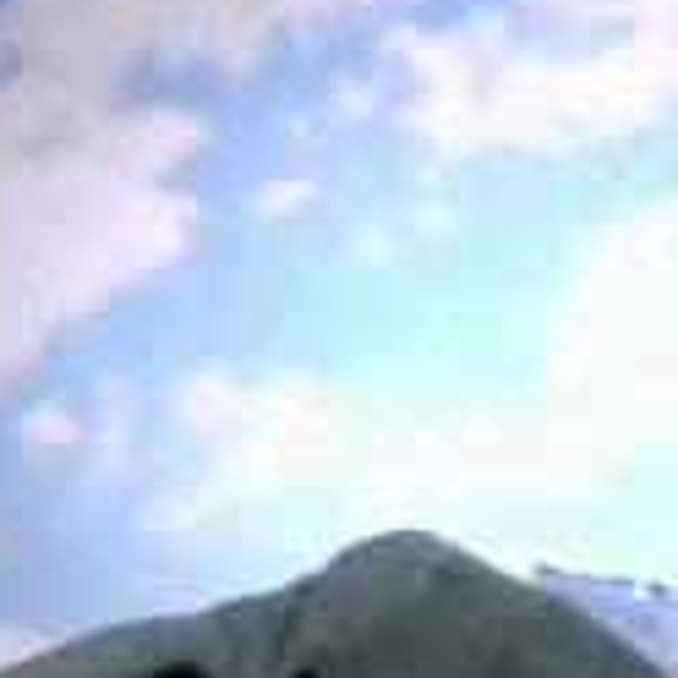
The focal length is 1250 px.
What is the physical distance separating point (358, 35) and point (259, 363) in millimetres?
77

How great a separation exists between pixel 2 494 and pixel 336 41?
0.435 ft

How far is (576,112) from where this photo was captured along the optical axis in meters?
0.280

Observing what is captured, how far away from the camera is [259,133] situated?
0.300 meters

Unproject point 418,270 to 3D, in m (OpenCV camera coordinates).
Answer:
(0.017, -0.015, 0.283)

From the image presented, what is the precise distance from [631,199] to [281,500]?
0.097m

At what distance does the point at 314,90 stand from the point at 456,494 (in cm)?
9.9

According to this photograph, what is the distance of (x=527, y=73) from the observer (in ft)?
0.935

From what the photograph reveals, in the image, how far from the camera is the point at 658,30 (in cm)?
28.0

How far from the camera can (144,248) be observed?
0.992 ft

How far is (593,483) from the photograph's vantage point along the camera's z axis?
262mm

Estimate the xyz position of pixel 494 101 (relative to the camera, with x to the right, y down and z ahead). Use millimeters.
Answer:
(33, -51, 286)

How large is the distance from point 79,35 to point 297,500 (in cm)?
13.1

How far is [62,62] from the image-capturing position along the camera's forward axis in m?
0.319

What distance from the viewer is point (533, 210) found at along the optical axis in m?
0.278

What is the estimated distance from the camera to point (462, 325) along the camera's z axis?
277 mm

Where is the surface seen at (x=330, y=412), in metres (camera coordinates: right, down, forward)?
(-0.002, 0.016, 0.281)

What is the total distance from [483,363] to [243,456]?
2.26 inches
